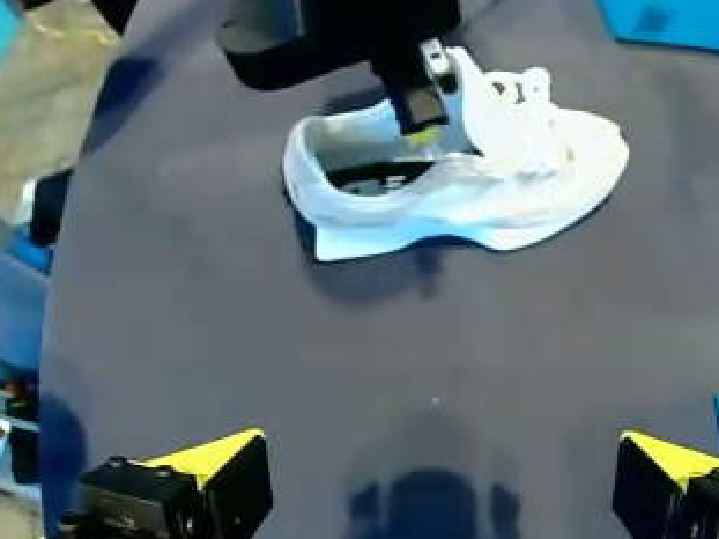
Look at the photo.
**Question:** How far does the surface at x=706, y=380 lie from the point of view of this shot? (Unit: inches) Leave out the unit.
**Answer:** 13.1

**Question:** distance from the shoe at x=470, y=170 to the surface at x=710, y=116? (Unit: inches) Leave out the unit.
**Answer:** 13.4

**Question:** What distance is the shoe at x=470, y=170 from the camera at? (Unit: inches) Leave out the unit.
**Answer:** 12.5

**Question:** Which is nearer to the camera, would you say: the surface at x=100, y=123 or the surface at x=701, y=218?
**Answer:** surface at x=701, y=218

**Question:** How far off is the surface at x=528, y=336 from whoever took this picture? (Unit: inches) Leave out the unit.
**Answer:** 14.7

